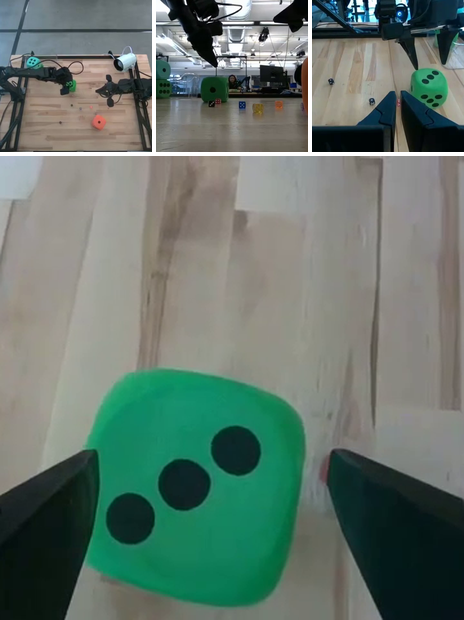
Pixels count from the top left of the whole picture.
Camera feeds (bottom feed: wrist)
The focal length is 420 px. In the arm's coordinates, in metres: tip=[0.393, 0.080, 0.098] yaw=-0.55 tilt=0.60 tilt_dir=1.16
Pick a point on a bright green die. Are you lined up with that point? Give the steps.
Bright green die: at (195, 484)
Spot straight below the gripper: (218, 471)
Error right in the image ≈ -0.008 m
Error up in the image ≈ -0.004 m
Image right, in the arm's axes = (cos(yaw), sin(yaw)) = (cos(-0.55), sin(-0.55)) = (0.853, -0.523)
Image up, in the arm's axes = (-sin(yaw), cos(yaw)) = (0.523, 0.853)
Move = error right × image right + error up × image up = -0.008 × (0.853, -0.523) + (-0.004) × (0.523, 0.853) = (-0.009, 0.001) m
Target = tip + move = (0.393, 0.080) + (-0.009, 0.001) = (0.384, 0.081) m
Distance to move = √((-0.009)² + 0.001²) = 0.009 m
Lined up (within 0.02 m)? 0.009 < 0.02, so yes
